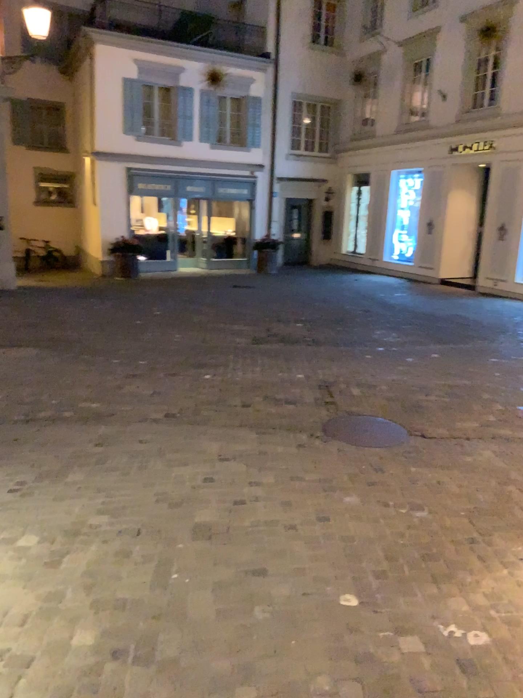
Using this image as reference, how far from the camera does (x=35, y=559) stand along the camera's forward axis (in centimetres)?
291

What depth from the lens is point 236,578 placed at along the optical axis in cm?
281

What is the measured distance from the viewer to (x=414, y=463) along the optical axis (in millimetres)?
4281

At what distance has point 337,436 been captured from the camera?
480 centimetres

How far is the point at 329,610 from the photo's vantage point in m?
2.59

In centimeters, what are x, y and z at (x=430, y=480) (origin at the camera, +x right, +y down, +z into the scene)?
(118, 96, 401)

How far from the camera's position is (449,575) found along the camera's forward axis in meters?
2.89

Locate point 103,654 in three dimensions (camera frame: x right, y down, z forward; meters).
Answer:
(-0.62, 1.23, 2.28)

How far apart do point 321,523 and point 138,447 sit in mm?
1675

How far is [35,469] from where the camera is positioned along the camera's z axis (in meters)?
3.97

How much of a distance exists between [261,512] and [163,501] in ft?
2.01

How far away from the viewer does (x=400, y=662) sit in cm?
229

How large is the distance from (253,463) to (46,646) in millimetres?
2085

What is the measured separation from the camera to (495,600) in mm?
2697

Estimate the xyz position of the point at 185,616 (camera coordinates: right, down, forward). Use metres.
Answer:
(-0.33, 1.19, 2.52)

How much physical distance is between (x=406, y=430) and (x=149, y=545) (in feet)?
8.67
